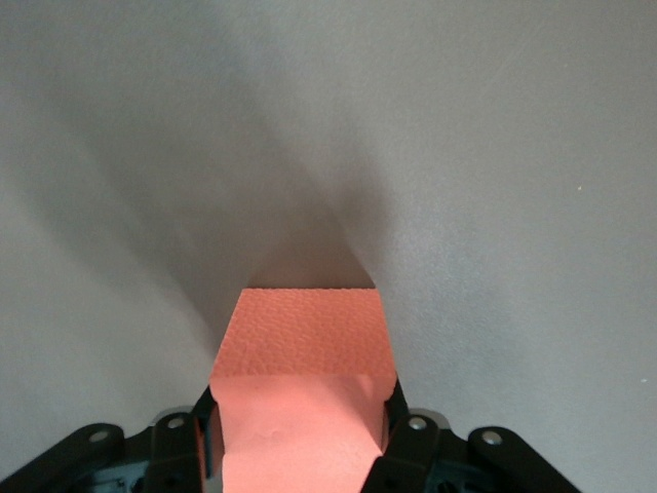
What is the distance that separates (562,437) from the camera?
213mm

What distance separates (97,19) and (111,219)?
74 millimetres

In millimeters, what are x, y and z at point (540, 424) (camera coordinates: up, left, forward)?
(-92, -111, 210)

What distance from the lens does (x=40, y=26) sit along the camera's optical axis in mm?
141

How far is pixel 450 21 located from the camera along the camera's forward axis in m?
0.143

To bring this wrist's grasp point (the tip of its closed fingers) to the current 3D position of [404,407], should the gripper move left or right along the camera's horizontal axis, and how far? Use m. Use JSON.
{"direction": "right", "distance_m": 0.034}

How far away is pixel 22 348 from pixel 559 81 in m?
0.261

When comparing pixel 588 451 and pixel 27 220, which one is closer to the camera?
pixel 27 220

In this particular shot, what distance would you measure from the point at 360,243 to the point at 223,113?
0.076m

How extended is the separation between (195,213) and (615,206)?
0.586ft

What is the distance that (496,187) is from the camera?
0.165 meters

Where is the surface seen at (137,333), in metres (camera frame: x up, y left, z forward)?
(-0.038, 0.091, 0.185)

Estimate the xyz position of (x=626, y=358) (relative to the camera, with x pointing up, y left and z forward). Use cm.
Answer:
(-5.4, -14.7, 19.7)

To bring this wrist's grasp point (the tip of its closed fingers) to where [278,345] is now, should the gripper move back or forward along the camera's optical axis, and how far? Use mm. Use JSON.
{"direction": "back", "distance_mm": 26}

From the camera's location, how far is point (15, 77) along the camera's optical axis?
0.479 feet

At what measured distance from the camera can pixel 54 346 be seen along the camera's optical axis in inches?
7.31

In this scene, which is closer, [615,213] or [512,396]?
[615,213]

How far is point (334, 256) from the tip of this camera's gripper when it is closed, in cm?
6.2

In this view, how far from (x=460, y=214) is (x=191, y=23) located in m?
0.127

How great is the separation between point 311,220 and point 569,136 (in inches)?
4.31

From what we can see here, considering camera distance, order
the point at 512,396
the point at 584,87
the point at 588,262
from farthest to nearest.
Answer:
the point at 512,396, the point at 588,262, the point at 584,87

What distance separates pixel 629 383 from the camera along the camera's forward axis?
202 millimetres

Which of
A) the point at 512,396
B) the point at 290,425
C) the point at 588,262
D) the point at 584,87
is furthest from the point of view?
the point at 512,396

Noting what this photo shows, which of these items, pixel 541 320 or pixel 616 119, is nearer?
pixel 616 119

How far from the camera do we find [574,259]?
17.7cm

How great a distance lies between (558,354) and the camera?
195mm

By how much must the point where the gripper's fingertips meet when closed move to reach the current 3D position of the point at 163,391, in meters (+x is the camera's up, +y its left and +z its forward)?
(-0.008, 0.073, 0.032)
